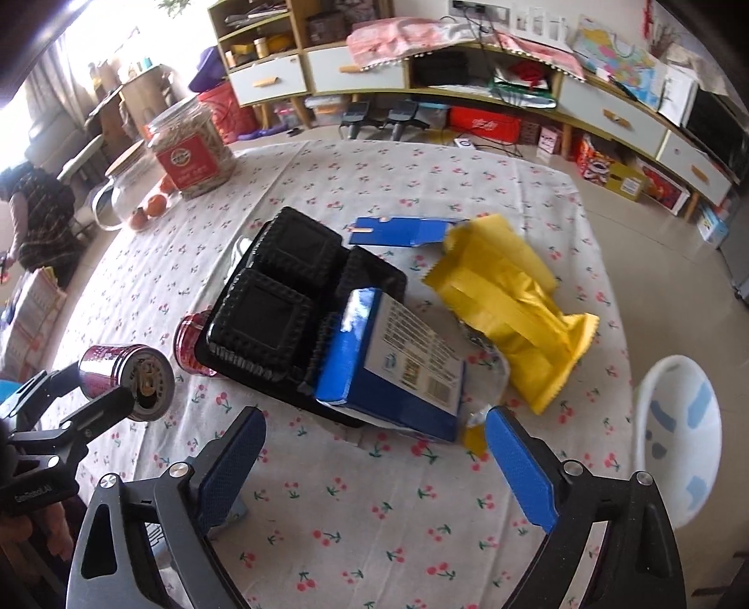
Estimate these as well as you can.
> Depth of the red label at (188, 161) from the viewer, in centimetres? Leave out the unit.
29.0
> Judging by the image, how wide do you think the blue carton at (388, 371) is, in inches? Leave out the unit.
2.3
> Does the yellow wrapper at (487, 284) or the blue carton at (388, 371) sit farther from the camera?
yellow wrapper
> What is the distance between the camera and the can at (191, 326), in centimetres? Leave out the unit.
19.2
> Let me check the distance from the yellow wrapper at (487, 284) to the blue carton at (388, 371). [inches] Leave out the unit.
3.7
